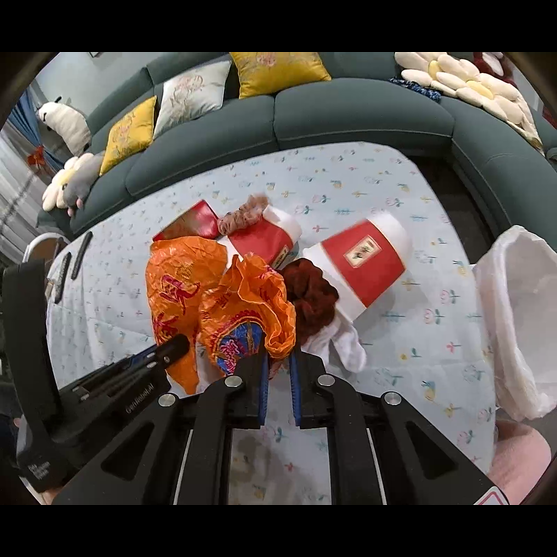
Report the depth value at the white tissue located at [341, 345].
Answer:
Around 6.9 inches.
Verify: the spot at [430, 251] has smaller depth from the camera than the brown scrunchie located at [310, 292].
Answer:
No
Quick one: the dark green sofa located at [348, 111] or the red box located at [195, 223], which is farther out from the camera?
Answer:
The more distant is the dark green sofa.
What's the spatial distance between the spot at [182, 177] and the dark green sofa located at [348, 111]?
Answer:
25.8 inches
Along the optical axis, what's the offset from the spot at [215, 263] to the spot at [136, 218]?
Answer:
Roughly 7.9 inches farther from the camera.
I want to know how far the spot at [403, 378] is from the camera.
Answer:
6.3 inches.
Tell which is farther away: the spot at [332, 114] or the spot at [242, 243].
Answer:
The spot at [332, 114] is deeper.
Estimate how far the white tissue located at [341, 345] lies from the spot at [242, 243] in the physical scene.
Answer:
They're about 5.6 inches apart.
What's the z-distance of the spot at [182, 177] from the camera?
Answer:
Looks like 27.9 inches.
